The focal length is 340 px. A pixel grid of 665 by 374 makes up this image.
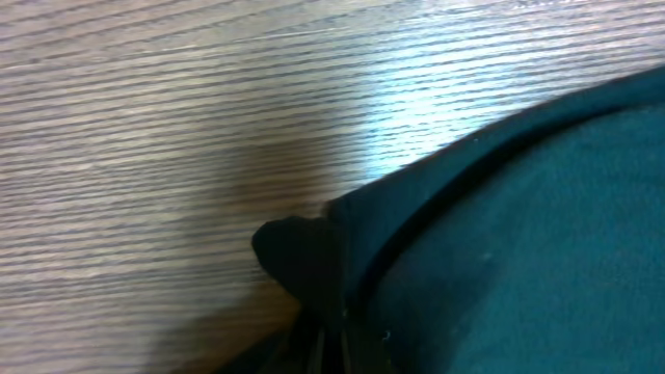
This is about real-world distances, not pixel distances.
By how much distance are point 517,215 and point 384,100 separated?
0.209ft

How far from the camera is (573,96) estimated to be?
12.1 cm

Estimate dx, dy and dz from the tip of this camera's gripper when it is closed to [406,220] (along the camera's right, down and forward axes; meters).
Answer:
(0.028, -0.022, 0.028)

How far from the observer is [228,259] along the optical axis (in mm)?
130

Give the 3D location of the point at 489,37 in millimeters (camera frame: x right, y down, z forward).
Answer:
(56, -54, 121)

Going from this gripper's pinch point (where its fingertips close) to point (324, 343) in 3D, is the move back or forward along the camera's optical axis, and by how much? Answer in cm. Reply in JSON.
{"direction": "back", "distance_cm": 2.7}

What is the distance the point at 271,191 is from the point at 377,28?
7.1 cm

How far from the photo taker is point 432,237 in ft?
0.402

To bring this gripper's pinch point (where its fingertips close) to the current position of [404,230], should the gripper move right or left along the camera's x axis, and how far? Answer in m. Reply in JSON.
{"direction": "right", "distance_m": 0.027}

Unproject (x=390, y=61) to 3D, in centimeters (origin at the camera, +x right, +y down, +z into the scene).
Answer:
(2.1, -4.6, 12.2)

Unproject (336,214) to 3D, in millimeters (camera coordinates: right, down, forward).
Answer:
(1, 10, 127)

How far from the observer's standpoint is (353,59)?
0.123 metres

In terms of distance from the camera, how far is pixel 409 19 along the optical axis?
0.121m

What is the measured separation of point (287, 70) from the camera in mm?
123

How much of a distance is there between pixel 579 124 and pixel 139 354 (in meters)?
0.188

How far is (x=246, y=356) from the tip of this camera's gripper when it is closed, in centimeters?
5.9

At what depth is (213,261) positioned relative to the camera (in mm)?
130

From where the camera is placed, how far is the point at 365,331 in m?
0.069

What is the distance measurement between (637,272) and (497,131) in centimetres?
7.3

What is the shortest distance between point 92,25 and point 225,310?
4.65 inches

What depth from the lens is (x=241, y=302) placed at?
13.2 cm
